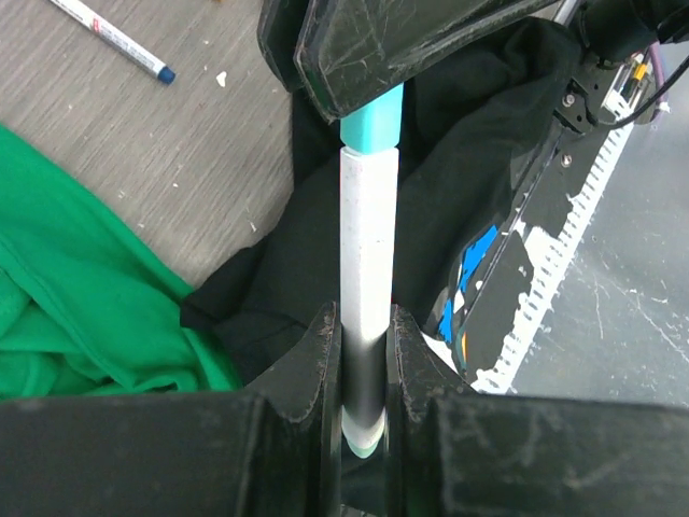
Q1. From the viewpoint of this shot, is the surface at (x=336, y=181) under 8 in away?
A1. no

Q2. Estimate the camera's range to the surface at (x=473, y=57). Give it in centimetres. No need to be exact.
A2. 33 cm

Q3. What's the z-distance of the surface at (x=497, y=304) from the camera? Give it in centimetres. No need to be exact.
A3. 38 cm

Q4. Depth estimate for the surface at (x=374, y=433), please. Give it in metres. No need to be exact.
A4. 0.13 m

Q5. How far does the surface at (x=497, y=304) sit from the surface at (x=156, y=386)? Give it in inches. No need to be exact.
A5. 10 in

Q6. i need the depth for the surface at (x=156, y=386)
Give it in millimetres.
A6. 270 mm

